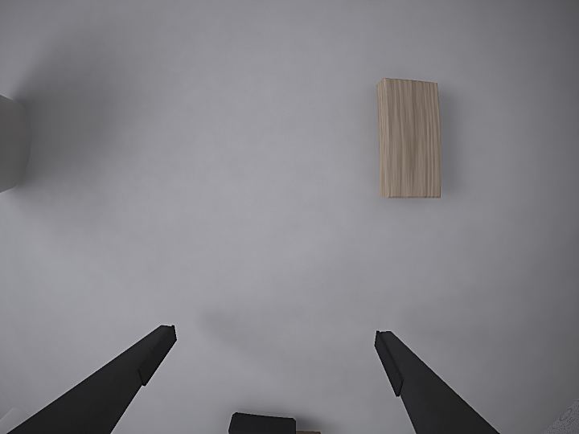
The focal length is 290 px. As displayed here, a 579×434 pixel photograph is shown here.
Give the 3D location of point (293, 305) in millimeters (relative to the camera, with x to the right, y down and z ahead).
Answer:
(2, 45, 145)

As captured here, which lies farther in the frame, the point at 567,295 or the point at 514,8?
the point at 567,295

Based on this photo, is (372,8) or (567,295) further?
(567,295)

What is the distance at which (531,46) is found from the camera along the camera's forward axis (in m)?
0.115

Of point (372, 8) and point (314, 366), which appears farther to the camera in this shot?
point (314, 366)

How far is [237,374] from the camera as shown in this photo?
154 mm

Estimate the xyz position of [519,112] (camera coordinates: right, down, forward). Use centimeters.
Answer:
(13.0, -5.9, 12.4)

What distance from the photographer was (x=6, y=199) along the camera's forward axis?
14.2 cm

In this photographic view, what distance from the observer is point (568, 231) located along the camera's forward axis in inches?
5.25

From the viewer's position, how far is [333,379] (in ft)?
0.501

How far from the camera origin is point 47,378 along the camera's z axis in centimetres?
16.8

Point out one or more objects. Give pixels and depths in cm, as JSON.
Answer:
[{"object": "block", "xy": [408, 138], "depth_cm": 11.6}]

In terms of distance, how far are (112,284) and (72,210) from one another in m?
0.050

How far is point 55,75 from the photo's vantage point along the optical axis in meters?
0.127

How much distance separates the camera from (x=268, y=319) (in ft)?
0.482

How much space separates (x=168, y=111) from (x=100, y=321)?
5.29 inches

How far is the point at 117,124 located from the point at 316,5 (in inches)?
4.70

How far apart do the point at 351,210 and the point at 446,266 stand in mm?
62
